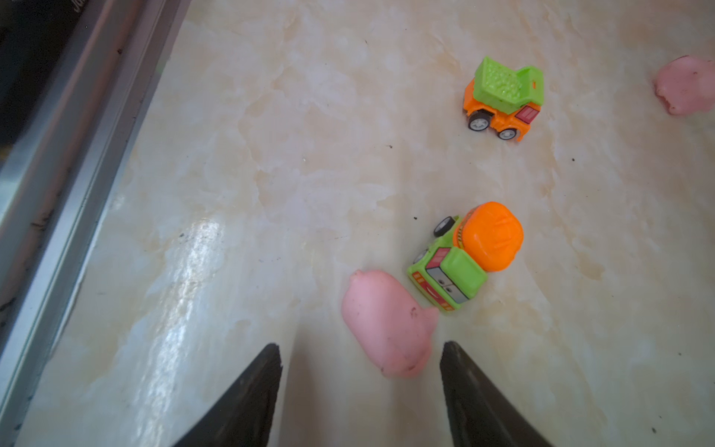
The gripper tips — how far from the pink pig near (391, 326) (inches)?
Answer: 0.6 inches
